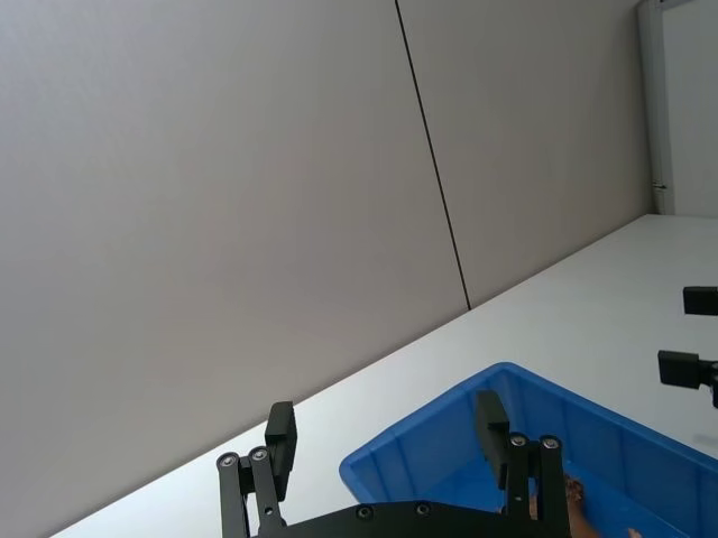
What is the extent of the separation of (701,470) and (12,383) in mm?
541

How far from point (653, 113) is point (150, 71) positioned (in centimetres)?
74.6

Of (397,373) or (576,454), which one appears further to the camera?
(397,373)

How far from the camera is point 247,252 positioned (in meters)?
0.494

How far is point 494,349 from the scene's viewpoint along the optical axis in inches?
21.25

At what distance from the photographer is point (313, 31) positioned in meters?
0.496

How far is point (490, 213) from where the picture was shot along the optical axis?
0.648m

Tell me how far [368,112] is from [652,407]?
0.428 m

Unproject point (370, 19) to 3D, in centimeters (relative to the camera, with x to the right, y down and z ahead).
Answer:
(1.2, -29.0, 52.3)

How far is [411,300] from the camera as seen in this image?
2.001 feet

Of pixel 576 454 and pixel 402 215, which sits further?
pixel 402 215

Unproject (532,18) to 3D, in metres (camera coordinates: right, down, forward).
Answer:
(0.242, -0.345, 0.619)

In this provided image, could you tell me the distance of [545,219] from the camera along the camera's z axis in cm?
69.7

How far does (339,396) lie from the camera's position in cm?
53.4

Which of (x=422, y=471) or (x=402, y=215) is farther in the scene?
(x=402, y=215)

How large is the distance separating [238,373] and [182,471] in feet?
0.382

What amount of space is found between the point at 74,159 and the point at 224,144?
0.460 feet

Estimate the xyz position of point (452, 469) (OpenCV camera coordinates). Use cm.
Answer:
(7.8, 17.6, 37.4)

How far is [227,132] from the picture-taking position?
469 mm

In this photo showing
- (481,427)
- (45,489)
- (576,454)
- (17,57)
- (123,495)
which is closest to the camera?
(481,427)

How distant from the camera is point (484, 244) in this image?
65.3cm

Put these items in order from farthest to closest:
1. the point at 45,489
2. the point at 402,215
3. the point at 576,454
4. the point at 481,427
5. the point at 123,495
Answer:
the point at 402,215
the point at 123,495
the point at 45,489
the point at 576,454
the point at 481,427

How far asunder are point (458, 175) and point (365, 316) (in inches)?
9.18
